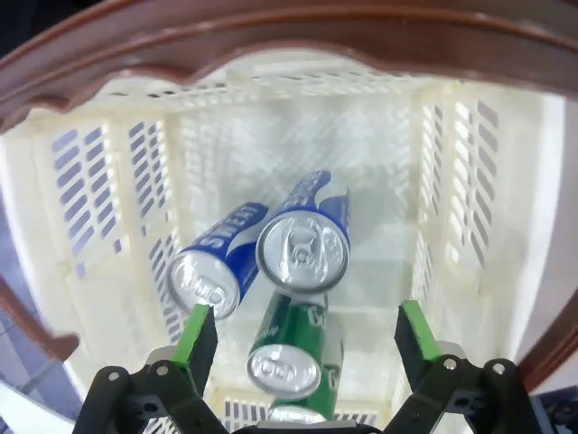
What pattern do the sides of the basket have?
The sides have rows of small slanted slots cut through them.
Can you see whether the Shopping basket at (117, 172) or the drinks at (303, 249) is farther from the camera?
The Shopping basket
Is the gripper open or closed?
The gripper is open, with its two fingers spread apart.
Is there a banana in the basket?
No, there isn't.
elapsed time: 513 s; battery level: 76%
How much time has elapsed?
The elapsed time is 513 s.
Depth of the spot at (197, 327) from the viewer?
About 4.6 in
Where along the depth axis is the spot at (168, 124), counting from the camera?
About 11.4 in
